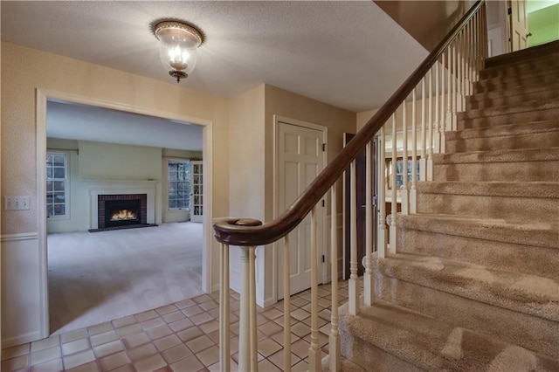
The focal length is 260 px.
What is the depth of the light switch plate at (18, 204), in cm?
199.0
